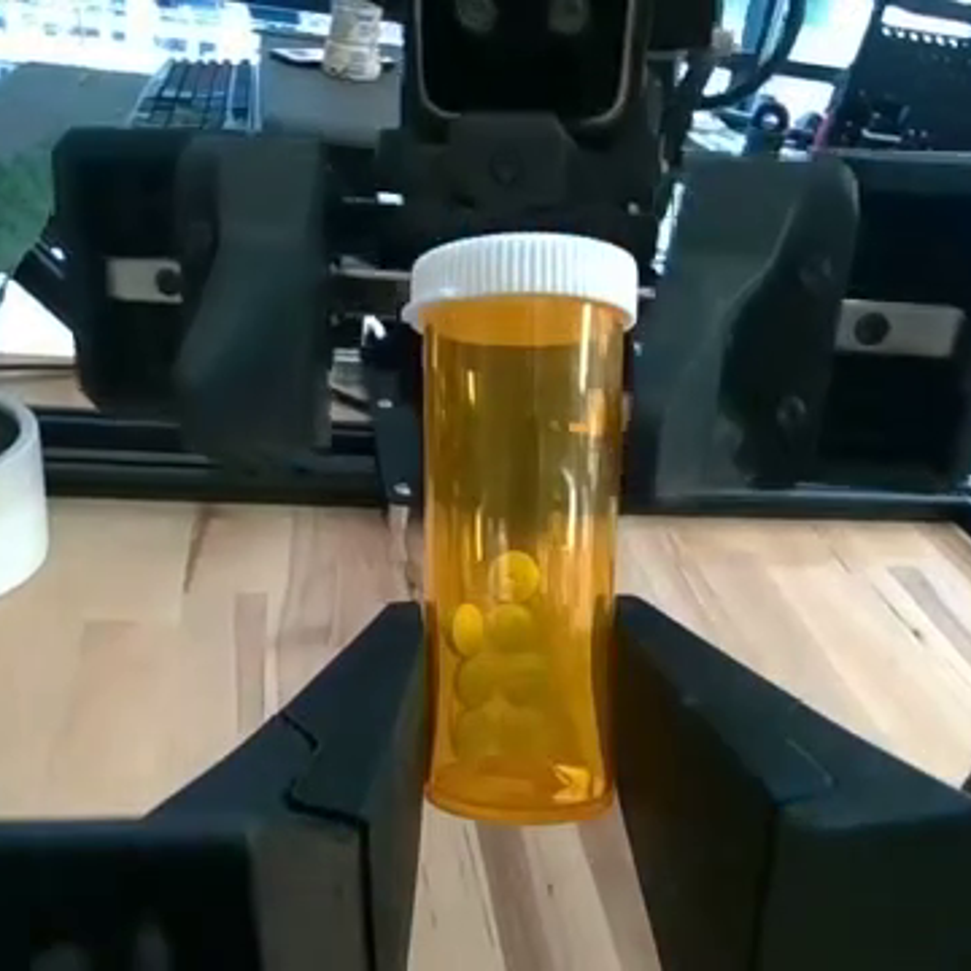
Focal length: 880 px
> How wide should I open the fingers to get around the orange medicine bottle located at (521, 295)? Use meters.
0.021m
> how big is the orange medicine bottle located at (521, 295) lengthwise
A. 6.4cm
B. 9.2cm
A
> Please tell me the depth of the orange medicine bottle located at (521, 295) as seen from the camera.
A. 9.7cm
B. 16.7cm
A
